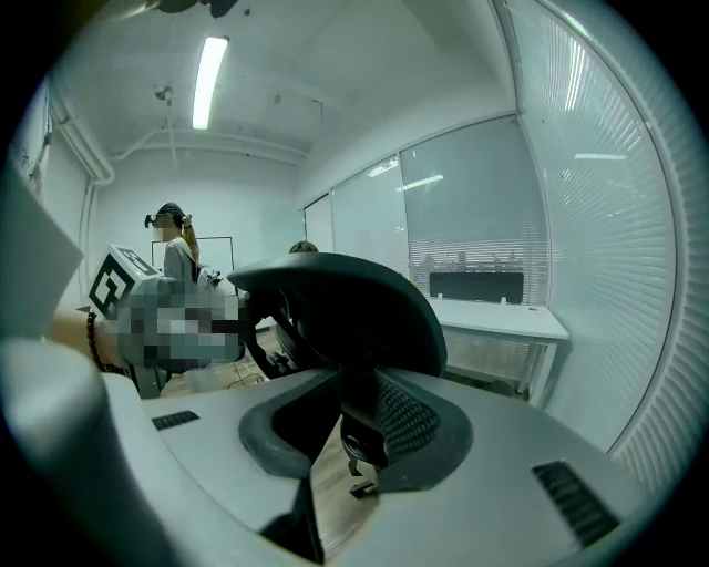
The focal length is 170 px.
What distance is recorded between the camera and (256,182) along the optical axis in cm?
258.2

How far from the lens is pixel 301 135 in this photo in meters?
2.34

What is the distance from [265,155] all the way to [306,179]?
0.95m

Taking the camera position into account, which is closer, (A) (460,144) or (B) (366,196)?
(A) (460,144)

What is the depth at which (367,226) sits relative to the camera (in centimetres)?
202.7

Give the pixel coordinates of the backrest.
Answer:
[331,305]

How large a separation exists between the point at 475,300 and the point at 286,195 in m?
3.54

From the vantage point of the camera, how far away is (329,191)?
2.41m

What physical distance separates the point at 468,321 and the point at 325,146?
3204mm

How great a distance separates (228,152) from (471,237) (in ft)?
13.16

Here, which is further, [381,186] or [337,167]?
[337,167]

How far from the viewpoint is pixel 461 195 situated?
1.23 meters

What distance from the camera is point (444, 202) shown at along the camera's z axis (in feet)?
4.40

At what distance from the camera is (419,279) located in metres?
1.64

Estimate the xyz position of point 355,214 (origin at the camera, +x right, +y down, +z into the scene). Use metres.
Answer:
(-0.034, -0.934, 2.137)

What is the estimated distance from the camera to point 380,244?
1.92 meters

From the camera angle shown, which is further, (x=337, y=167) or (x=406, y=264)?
(x=337, y=167)

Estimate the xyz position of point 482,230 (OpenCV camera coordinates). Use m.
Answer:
(1.027, -0.439, 1.160)
